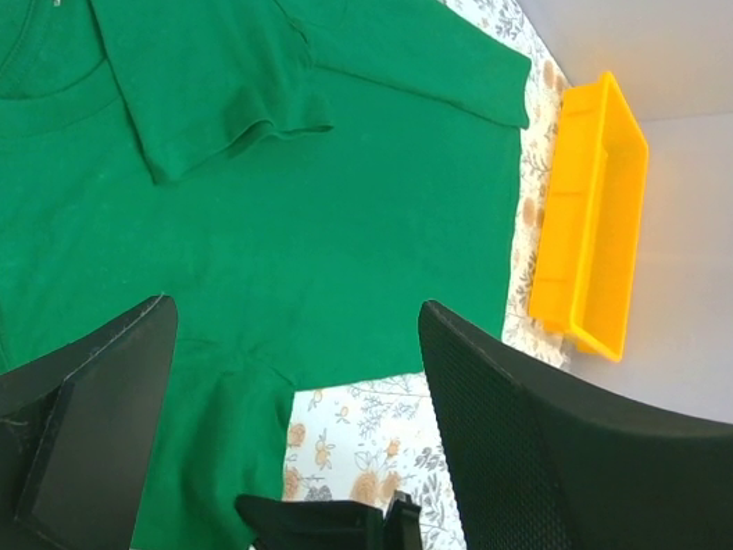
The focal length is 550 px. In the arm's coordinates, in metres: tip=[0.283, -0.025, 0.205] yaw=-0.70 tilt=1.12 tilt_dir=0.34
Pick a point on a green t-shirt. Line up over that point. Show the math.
Green t-shirt: at (245, 127)
Where the gripper would land: (34, 279)
Gap right in the picture ≈ 0.128 m
Gap up in the picture ≈ 0.096 m
Picture right, in the arm's axes = (cos(yaw), sin(yaw)) = (cos(-0.70), sin(-0.70)) = (0.765, -0.644)
Picture up, in the arm's axes = (-sin(yaw), cos(yaw)) = (0.644, 0.765)
Move = gap right × picture right + gap up × picture up = 0.128 × (0.765, -0.644) + 0.096 × (0.644, 0.765) = (0.160, -0.009) m
Goal = tip + move = (0.283, -0.025) + (0.160, -0.009) = (0.443, -0.034) m
Distance to move = √(0.160² + (-0.009)²) = 0.160 m
Lined up to begin with (within 0.02 m)? 0.160 ≥ 0.02, so no
